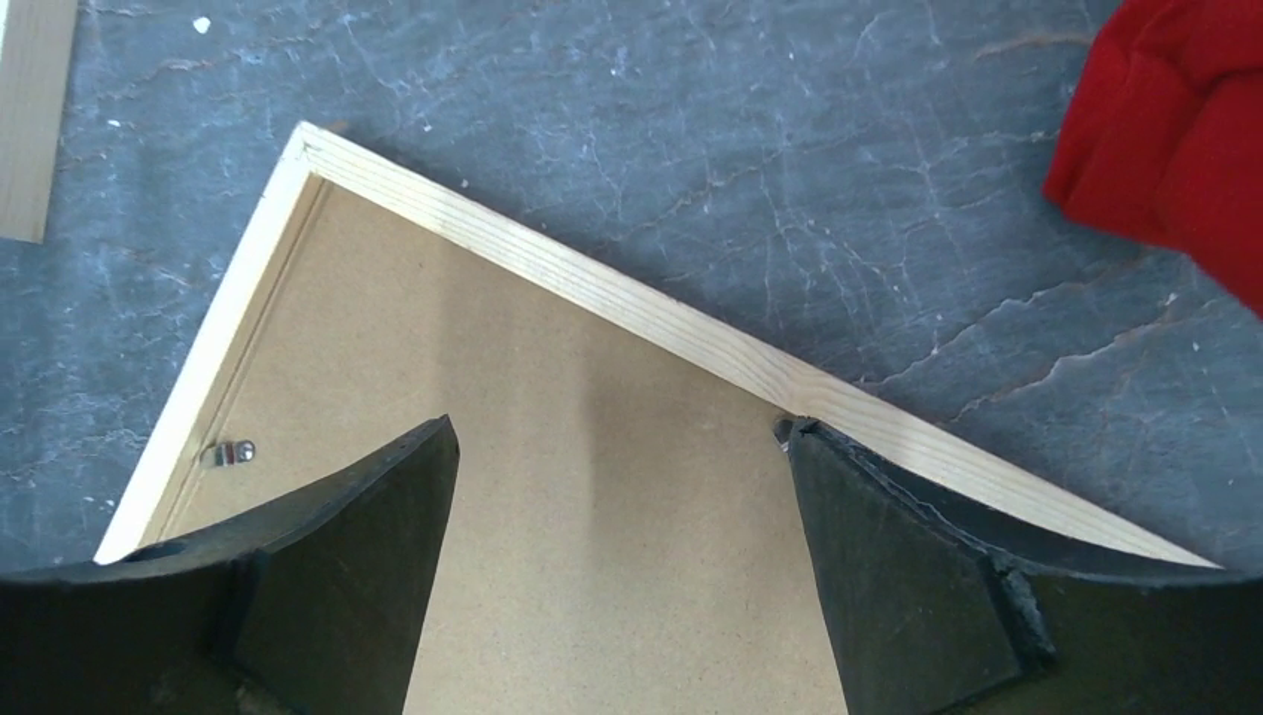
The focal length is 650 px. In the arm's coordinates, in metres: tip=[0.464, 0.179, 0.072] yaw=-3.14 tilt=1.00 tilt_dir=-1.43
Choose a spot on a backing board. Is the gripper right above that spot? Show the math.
Backing board: pixel (596, 475)
Where the gripper would land: (660, 429)
Offset right in the picture ≈ -0.021 m
Offset up in the picture ≈ -0.015 m
Picture right, in the arm's axes = (cos(yaw), sin(yaw)) = (cos(-3.14), sin(-3.14)) = (-1.000, -0.002)
Picture up, in the arm's axes = (-sin(yaw), cos(yaw)) = (0.002, -1.000)
Move = offset right × picture right + offset up × picture up = -0.021 × (-1.000, -0.002) + (-0.015) × (0.002, -1.000) = (0.021, 0.015) m
New position = tip + move = (0.464, 0.179) + (0.021, 0.015) = (0.485, 0.194) m
Distance to move = √(0.021² + 0.015²) = 0.026 m
Lined up (within 0.02 m)? 0.026 ≥ 0.02, so no
